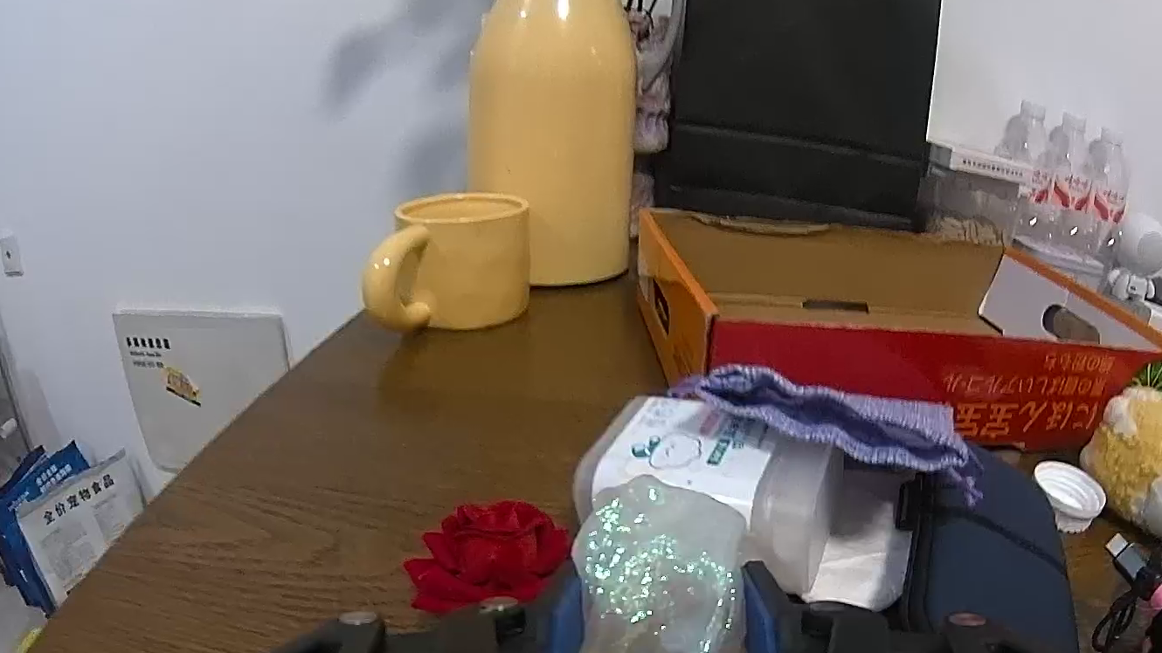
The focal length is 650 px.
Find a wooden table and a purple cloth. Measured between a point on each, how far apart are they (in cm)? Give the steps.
Wooden table: pixel (296, 476), depth: about 26.4 cm
Purple cloth: pixel (829, 419), depth: about 19.7 cm
Gap across the image: about 22.1 cm
Depth gap = 26.4 - 19.7 = 6.7 cm
Distance = sqrt(gap across the image^2 + depth gap^2) = sqrt(22.1^2 + 6.7^2) = 23.1 cm
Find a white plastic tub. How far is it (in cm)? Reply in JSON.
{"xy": [724, 467], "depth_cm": 20.7}
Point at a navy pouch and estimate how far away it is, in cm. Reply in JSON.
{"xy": [986, 546], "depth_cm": 19.6}
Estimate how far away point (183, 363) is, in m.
0.873
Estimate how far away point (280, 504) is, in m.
0.245
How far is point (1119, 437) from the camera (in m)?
0.264
